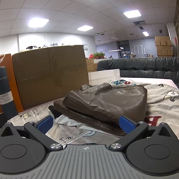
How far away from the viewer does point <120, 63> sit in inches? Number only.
65.8
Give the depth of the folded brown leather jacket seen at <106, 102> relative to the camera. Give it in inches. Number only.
8.2
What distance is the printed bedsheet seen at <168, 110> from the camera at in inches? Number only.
8.0
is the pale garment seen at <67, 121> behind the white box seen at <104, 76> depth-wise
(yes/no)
no
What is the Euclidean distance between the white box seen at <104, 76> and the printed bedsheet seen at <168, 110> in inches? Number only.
19.2
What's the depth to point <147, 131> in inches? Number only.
3.1
